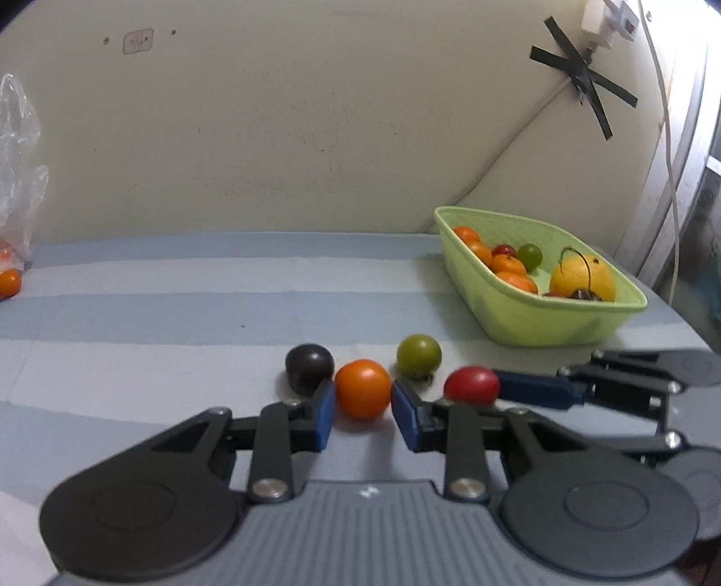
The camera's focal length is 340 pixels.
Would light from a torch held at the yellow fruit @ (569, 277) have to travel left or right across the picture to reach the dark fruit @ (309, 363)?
left
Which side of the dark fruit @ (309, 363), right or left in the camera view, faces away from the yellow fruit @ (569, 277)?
left
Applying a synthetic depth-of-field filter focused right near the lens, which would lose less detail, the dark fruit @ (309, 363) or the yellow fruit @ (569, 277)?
the dark fruit
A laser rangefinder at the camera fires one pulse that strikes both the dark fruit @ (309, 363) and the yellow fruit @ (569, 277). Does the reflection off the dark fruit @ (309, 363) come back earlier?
yes
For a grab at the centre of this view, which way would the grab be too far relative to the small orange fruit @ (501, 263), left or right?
left
